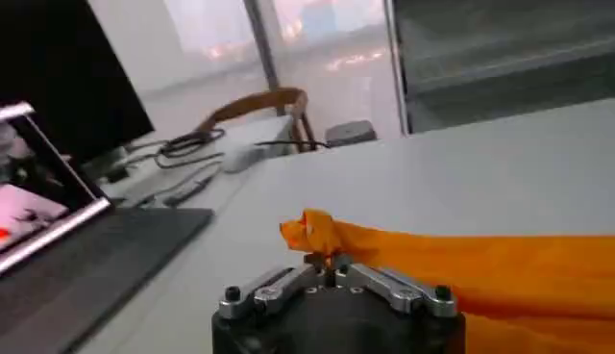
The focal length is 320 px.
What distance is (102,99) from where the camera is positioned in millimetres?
736

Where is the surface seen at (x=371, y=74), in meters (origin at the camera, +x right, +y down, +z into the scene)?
(0.343, -0.580, 1.727)

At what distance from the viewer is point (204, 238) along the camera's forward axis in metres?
0.449

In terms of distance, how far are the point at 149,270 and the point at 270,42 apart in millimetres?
1662

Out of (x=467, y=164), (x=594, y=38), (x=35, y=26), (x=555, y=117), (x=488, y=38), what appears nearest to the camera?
(x=467, y=164)

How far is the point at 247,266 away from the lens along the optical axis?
1.198 ft

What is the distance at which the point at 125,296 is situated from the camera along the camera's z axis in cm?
36.4

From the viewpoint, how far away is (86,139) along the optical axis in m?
0.730

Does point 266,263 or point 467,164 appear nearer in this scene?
point 266,263

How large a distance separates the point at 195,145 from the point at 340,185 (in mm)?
612

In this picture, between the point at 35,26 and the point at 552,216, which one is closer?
the point at 552,216

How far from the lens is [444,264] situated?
257 millimetres

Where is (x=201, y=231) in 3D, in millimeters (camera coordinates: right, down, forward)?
(-159, 75, 469)

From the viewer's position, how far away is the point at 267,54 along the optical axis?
71.85 inches

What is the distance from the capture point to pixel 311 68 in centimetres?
181.3

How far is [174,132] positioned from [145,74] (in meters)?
0.402

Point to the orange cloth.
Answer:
[317, 234]

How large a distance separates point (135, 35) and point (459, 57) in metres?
1.840
